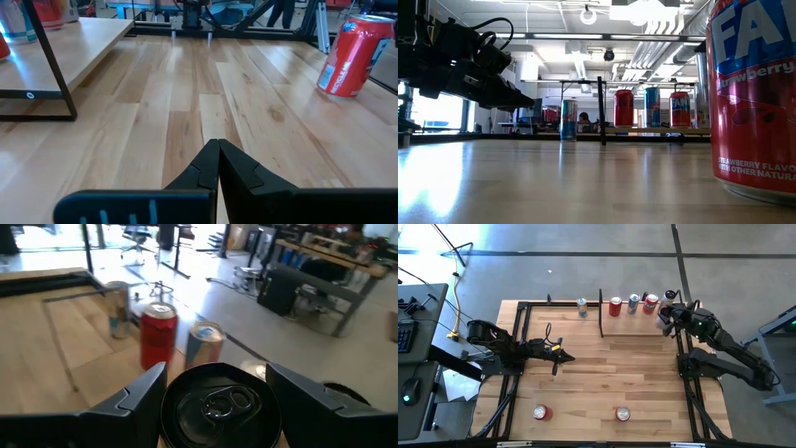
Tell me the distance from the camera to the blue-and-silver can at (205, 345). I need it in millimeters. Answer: The camera is 273 millimeters from the blue-and-silver can at (205, 345).
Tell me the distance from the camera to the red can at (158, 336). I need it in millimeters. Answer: The camera is 324 millimeters from the red can at (158, 336).
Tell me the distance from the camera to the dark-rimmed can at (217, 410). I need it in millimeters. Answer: The camera is 91 millimeters from the dark-rimmed can at (217, 410).
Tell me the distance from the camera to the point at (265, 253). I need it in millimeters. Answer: The camera is 3644 millimeters from the point at (265, 253).
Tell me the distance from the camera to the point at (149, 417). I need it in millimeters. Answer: The camera is 78 millimeters from the point at (149, 417).
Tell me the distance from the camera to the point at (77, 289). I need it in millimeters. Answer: The camera is 677 millimeters from the point at (77, 289).
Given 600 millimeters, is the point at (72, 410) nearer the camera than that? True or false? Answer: True
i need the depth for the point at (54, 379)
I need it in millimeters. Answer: It's 386 millimeters away.
